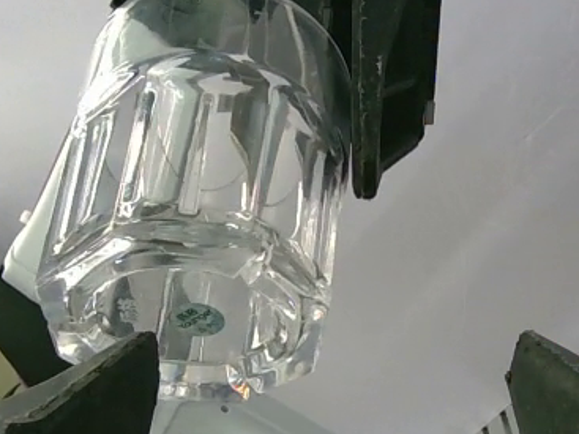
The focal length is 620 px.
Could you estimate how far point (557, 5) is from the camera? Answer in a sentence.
From where the picture was taken, point (557, 5) is about 60.6 cm away.

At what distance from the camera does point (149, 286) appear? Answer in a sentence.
The estimated depth of point (149, 286) from the camera is 13.1 cm.

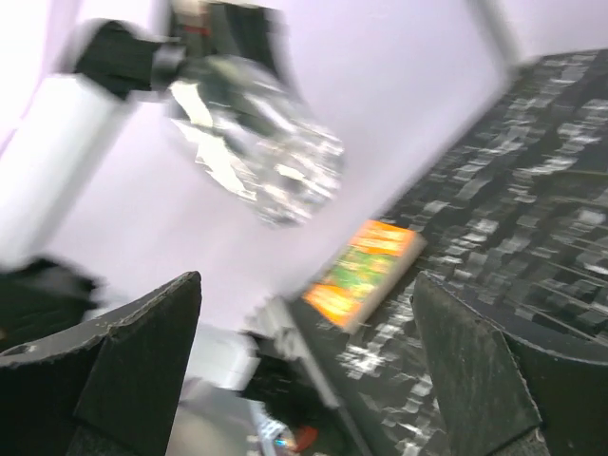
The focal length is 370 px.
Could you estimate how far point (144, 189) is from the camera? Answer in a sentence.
From where the picture was taken, point (144, 189) is about 66.5 cm away.

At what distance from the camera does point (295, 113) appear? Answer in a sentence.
The estimated depth of point (295, 113) from the camera is 25.9 cm.

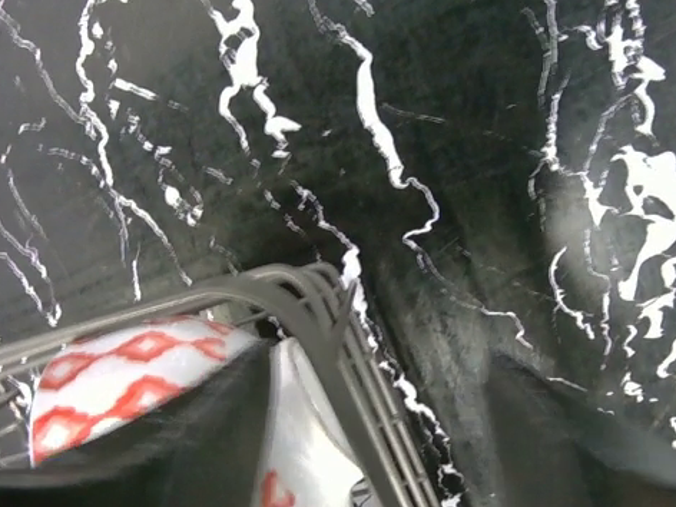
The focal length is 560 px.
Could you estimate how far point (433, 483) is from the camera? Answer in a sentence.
From where the picture was taken, point (433, 483) is about 25.4 cm away.

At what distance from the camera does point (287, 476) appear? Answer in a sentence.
The estimated depth of point (287, 476) from the camera is 13.5 cm.

